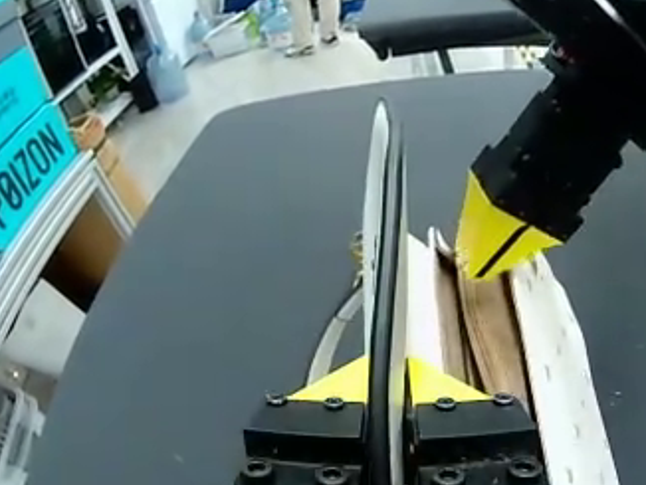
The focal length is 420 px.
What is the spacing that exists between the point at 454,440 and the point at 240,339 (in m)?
0.333

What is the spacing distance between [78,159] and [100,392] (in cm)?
73.6

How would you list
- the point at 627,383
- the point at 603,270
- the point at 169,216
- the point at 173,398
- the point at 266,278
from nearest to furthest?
the point at 627,383
the point at 603,270
the point at 173,398
the point at 266,278
the point at 169,216

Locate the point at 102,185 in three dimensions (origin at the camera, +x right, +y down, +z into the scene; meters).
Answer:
(-0.570, -0.134, 0.961)

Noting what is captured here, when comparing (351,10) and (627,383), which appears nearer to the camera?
(627,383)

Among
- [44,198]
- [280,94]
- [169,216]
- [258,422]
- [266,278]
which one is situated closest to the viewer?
[258,422]

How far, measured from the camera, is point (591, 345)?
0.278 metres

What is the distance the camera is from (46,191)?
0.817 m

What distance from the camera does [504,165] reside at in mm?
150

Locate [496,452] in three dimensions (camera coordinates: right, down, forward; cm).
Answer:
(3.4, 4.4, 7.4)

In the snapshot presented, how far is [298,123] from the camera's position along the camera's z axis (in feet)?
2.180

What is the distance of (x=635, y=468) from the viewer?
199 mm

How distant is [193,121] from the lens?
2.835 m

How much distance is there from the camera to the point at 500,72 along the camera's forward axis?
62.7cm

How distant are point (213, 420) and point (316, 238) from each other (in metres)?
0.221

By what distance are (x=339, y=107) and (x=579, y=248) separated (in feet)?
1.487

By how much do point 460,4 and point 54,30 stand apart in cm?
300.2

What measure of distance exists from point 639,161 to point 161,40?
3.914 m

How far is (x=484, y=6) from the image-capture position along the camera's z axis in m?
0.900

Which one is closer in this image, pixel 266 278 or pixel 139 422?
pixel 139 422

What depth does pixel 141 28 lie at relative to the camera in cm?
320.7

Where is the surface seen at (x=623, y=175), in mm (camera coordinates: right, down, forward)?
(341, -74, 387)

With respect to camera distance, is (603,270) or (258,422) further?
(603,270)
